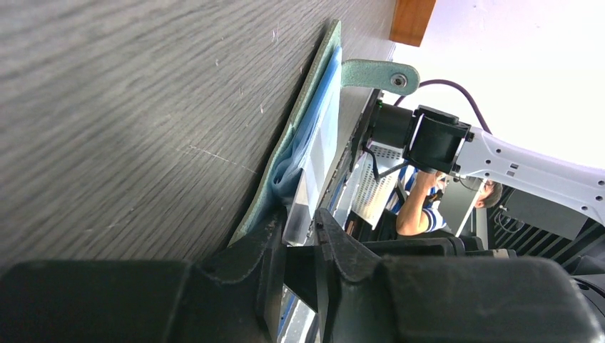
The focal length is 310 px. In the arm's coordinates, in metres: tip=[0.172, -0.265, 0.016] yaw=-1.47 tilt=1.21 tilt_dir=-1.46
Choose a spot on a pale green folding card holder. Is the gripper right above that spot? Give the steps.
Pale green folding card holder: pixel (389, 76)
Going straight down, the gripper lands at: (297, 210)
Error right in the image ~ 0.089 m
Error up in the image ~ 0.025 m
Image right, in the arm's axes = (cos(yaw), sin(yaw)) = (cos(-1.47), sin(-1.47)) = (0.101, -0.995)
Image up, in the arm's axes = (-sin(yaw), cos(yaw)) = (0.995, 0.101)
Move = error right * image right + error up * image up = 0.089 * (0.101, -0.995) + 0.025 * (0.995, 0.101) = (0.034, -0.086) m
Goal = tip + move = (0.172, -0.265) + (0.034, -0.086) = (0.206, -0.351) m
Length of the move = sqrt(0.034**2 + (-0.086)**2) = 0.092 m
Lined up (within 0.02 m)? 0.092 >= 0.02, so no
